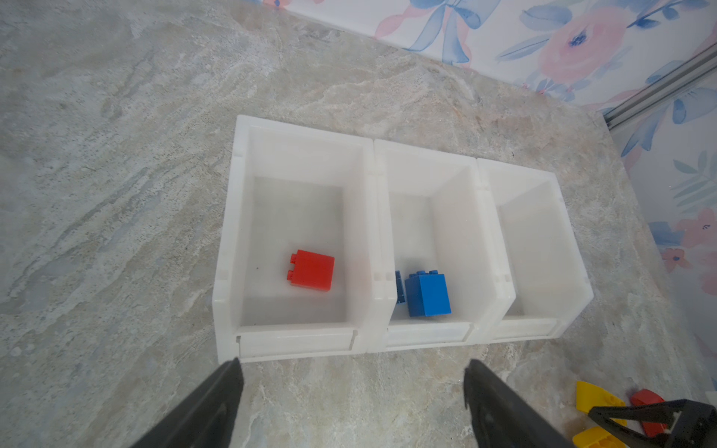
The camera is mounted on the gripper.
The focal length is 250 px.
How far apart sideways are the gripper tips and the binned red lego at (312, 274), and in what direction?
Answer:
Left 3.8 centimeters
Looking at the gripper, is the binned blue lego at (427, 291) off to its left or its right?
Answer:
Right
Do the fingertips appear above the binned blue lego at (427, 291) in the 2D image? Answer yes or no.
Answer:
No
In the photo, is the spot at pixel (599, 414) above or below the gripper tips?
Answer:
Below
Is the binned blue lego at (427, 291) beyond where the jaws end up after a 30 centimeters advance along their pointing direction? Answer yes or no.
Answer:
No
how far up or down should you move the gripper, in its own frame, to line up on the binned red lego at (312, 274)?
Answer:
Down 6.0 centimeters
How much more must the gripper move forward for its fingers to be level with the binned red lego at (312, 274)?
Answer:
14.1 centimeters
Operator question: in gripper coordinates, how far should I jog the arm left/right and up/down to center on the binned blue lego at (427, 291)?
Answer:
Right 7.8 centimeters and down 8.2 centimeters
